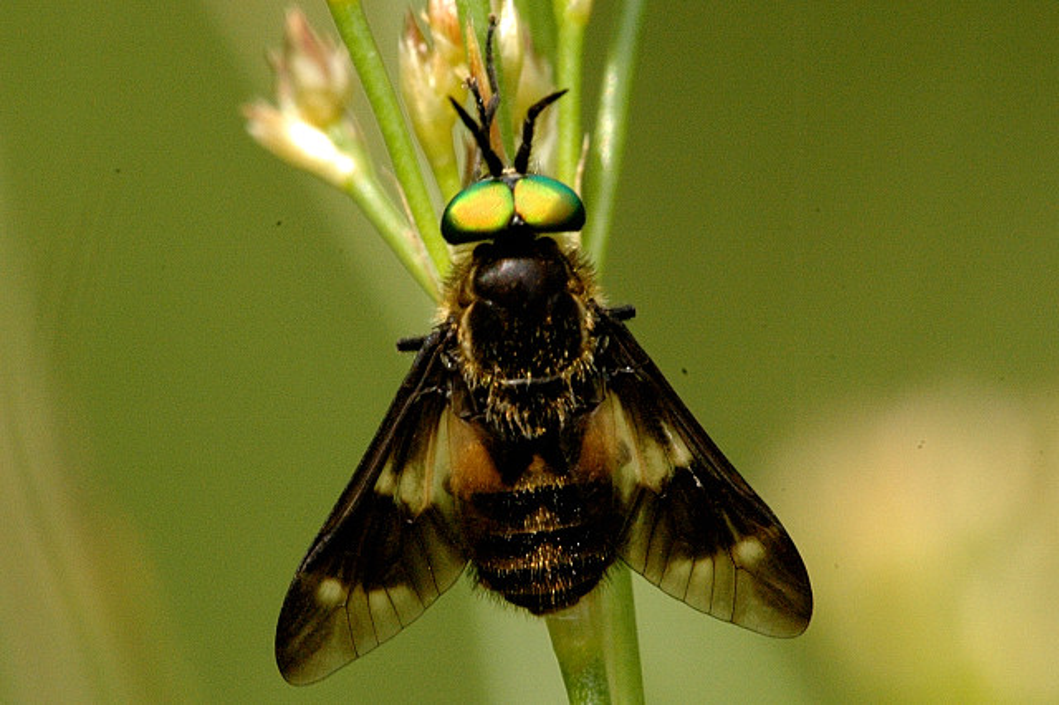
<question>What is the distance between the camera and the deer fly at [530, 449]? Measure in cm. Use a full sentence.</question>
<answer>The z-distance from the camera to the deer fly at [530, 449] is 4.3 centimeters.</answer>
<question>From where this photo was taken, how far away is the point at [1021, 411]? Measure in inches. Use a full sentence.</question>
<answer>From the lens, the point at [1021, 411] is about 2.1 inches away.</answer>
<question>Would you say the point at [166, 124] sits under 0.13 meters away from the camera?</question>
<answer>Yes</answer>
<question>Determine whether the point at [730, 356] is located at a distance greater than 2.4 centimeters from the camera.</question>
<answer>Yes</answer>
